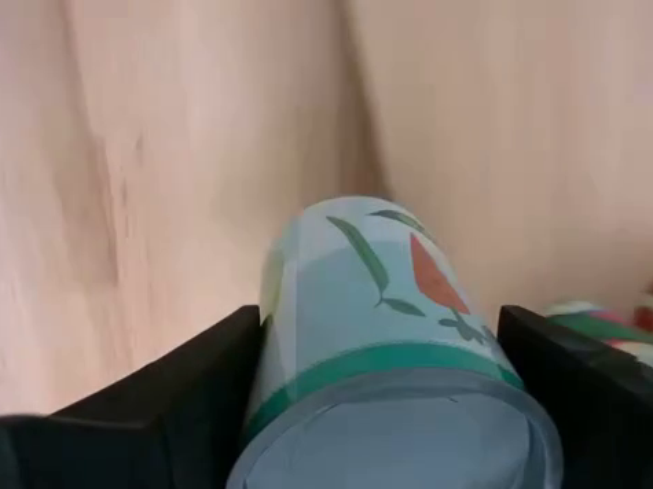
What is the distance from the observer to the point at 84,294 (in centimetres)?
22.4

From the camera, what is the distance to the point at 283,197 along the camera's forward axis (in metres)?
0.218

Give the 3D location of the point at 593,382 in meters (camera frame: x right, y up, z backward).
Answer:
(0.043, -0.022, -0.070)

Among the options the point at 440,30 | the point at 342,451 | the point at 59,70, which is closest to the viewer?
the point at 342,451

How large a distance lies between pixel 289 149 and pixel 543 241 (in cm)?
12.1

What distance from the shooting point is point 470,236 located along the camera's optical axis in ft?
0.592

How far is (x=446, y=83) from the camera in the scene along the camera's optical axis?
0.166 meters

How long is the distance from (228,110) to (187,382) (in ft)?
0.538

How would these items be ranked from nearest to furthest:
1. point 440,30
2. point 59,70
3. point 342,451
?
point 342,451 < point 440,30 < point 59,70

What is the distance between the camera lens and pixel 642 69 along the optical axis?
0.553ft

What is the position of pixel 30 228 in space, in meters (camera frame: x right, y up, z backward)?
(-0.140, 0.008, -0.215)

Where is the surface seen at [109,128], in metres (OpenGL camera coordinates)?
(-0.099, 0.053, -0.207)

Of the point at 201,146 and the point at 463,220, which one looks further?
the point at 201,146

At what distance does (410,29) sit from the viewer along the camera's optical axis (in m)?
0.161

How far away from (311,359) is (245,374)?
0.015 metres

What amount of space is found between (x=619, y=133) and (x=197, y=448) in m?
0.189

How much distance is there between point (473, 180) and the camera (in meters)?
0.175

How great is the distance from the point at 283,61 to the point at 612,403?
0.186m

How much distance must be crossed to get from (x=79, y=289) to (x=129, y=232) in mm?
39

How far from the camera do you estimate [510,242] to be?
18.2cm

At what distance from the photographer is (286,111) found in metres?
0.209

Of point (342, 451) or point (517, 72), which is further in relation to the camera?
point (517, 72)

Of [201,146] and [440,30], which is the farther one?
[201,146]
